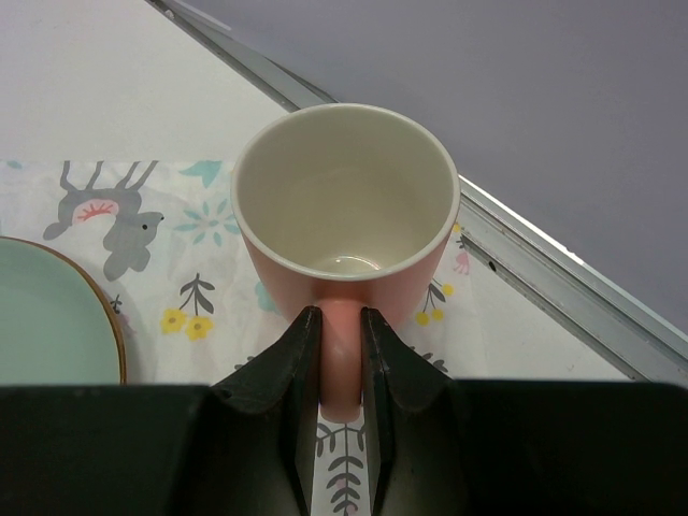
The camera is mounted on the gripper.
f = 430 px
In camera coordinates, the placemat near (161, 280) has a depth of 24.2 cm.
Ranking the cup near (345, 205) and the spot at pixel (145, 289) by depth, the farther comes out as the spot at pixel (145, 289).
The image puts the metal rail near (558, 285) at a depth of 25.7 cm.
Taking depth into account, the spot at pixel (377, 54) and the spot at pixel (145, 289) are 21.4 cm apart.
